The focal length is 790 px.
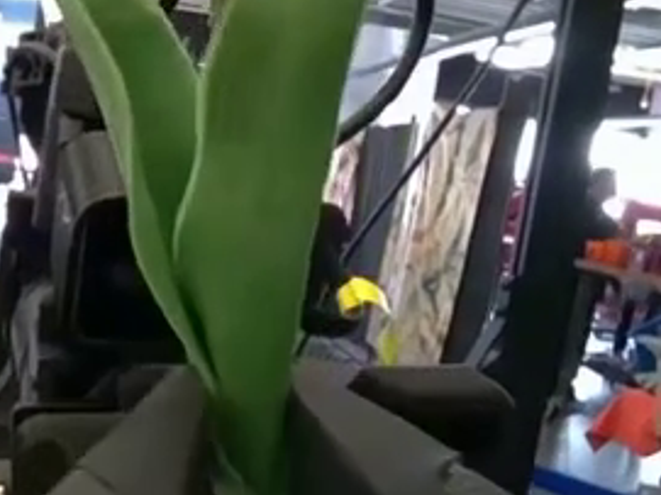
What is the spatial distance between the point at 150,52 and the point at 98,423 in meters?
0.103

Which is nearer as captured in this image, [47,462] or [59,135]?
[47,462]

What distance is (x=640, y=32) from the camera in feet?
17.018

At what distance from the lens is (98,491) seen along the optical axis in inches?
2.61

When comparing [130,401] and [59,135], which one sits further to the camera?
[59,135]

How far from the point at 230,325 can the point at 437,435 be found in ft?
0.418

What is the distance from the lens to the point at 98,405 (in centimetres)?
19.3

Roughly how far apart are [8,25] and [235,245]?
5.016ft

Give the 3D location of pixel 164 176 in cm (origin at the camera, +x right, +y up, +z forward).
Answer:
(-2.1, 0.9, 9.6)

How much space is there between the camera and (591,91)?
604mm

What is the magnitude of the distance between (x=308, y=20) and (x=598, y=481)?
3.308 meters

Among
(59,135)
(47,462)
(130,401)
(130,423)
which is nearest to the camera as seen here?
(130,423)

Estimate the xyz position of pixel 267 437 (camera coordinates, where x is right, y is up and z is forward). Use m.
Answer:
(-0.008, -0.024, 0.098)

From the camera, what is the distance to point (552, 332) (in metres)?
0.616

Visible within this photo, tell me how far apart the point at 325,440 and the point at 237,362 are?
0.053 feet

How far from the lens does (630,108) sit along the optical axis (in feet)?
17.625

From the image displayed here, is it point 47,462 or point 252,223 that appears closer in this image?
point 252,223

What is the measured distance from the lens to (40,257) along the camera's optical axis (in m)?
0.278

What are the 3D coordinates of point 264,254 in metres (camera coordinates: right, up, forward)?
(-0.008, -0.001, 0.091)

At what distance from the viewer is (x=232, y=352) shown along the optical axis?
0.094 m

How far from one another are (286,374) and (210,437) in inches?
0.49

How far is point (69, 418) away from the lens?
0.168 metres

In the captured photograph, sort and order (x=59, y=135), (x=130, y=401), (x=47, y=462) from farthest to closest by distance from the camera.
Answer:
(x=59, y=135) → (x=130, y=401) → (x=47, y=462)
